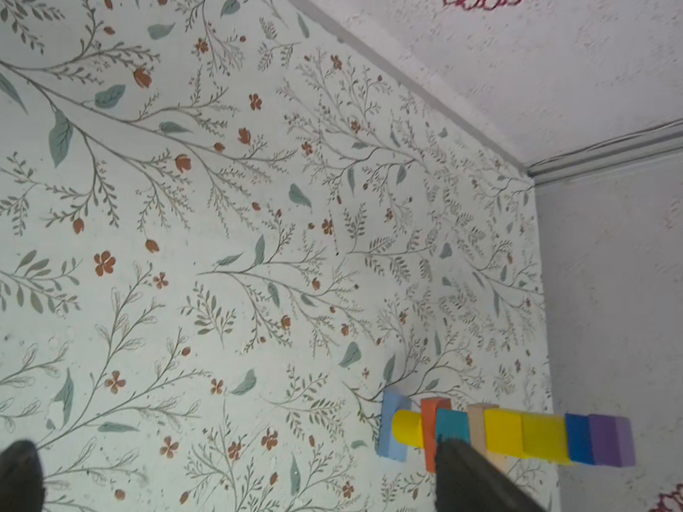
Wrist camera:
measured depth of the flowered counter near 69,181 (centimetres) = 26
larger camera distance point 509,31 or the tower near 508,434 = point 509,31
point 215,403 depth (centimetres) = 33
point 461,165 observed depth (centimetres) = 68
